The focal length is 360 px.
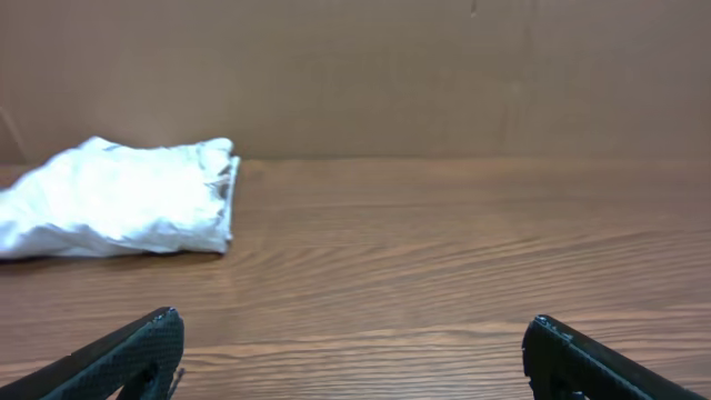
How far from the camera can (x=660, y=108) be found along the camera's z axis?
0.659 m

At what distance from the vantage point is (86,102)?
0.540m

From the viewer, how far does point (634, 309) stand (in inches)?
13.28

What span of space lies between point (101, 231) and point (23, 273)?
94mm

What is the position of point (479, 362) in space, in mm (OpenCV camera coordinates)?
(97, 127, 283)

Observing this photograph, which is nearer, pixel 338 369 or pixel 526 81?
pixel 338 369

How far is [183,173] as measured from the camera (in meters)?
0.434

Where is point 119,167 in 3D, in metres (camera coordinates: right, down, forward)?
(-0.310, -0.044, 0.469)

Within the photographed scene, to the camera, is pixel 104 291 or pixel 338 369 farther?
pixel 104 291

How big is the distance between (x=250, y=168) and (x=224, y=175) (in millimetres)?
148

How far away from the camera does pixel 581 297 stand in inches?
13.76

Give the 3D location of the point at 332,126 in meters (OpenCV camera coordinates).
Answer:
(-0.039, -0.124, 0.601)

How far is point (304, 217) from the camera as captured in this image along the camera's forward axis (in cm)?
45.8

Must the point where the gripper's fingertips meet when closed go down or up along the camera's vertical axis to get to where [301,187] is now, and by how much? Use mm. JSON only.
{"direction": "up", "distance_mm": 54}

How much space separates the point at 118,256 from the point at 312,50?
0.374 metres

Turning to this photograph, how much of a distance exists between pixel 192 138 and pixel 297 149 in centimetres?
16.9

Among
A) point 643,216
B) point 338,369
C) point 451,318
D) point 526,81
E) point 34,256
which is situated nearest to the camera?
point 338,369

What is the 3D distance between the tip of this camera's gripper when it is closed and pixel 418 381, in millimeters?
205

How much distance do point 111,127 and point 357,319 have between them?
1.665ft

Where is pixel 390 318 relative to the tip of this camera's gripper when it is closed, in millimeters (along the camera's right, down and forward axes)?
(31, 70, 224)

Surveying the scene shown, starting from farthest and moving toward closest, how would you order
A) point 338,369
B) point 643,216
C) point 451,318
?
point 643,216 → point 451,318 → point 338,369

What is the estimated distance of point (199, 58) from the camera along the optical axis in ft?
1.726

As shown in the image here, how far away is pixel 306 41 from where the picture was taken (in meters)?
0.530

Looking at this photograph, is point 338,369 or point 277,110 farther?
point 277,110

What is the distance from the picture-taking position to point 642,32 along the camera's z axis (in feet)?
1.913

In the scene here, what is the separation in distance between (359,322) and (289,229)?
0.163m

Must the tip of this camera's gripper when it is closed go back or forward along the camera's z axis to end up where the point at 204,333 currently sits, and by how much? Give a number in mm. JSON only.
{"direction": "forward", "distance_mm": 203}
